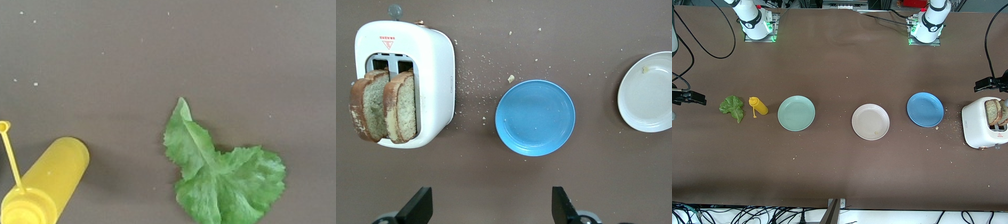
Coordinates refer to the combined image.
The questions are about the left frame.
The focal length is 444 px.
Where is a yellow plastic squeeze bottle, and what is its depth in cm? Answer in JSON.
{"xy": [45, 190], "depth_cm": 37.4}
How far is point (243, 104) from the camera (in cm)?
49.1
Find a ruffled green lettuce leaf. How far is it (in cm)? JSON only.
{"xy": [221, 176], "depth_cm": 50.1}
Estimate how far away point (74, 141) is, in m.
0.489
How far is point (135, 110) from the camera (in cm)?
49.3
